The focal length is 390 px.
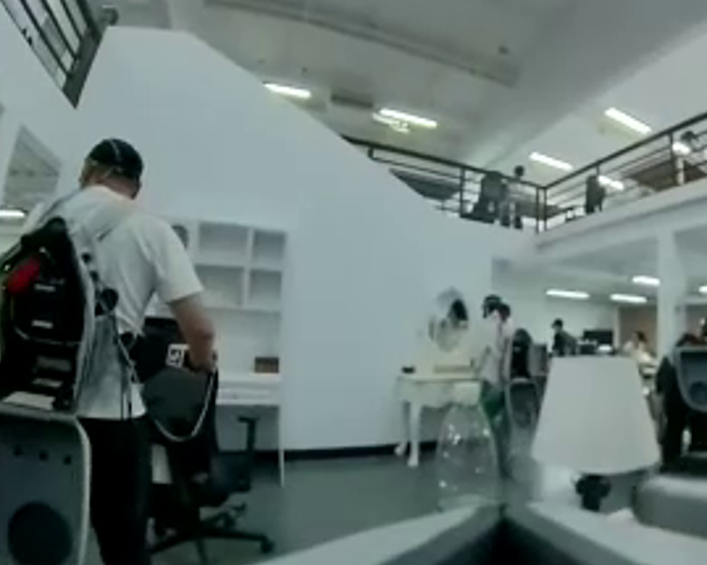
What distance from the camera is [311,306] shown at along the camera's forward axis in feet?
10.045

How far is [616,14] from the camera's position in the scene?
3471 millimetres

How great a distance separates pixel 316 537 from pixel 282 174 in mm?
2453

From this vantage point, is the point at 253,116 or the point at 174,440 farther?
the point at 253,116

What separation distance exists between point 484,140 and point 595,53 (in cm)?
282.5

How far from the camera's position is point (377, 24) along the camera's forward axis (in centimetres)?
520.2

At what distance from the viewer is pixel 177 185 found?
9.601ft

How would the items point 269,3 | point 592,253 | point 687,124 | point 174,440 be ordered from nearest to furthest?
point 174,440 < point 687,124 < point 592,253 < point 269,3

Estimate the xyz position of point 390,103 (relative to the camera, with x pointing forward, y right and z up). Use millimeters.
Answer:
(6839, 523, 3175)

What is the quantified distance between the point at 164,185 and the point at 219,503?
2.237 metres

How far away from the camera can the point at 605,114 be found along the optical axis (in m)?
5.272

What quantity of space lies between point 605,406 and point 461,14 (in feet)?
18.882

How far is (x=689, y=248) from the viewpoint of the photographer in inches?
129.92

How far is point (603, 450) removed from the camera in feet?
1.427

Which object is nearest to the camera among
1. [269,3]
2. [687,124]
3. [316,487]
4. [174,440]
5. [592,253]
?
[174,440]

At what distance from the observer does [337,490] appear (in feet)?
7.861

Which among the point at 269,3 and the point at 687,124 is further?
the point at 269,3

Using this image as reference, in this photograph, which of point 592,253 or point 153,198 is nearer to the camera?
point 153,198

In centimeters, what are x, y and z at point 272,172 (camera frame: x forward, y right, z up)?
(308.6, -63.3, 82.8)

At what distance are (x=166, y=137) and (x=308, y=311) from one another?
5.460 feet

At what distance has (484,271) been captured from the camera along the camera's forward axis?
3.585 metres

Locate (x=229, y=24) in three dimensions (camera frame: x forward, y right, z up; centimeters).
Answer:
(537.5, -193.5, 360.2)

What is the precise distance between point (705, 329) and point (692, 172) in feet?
5.859
